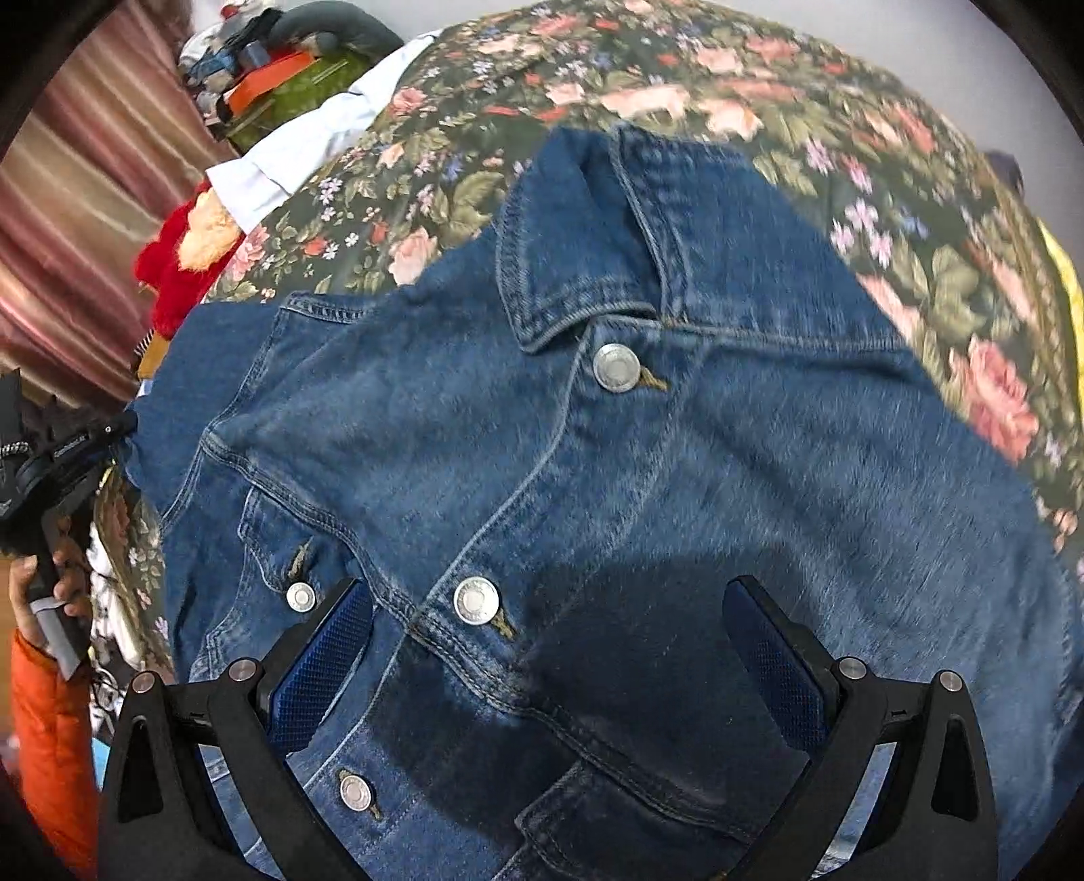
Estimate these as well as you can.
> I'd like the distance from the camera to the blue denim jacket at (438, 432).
Estimated at 17.4 cm.
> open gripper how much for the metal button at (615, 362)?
About 1.7 cm, judging by the image.
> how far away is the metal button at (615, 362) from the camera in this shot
Close to 14.4 cm.
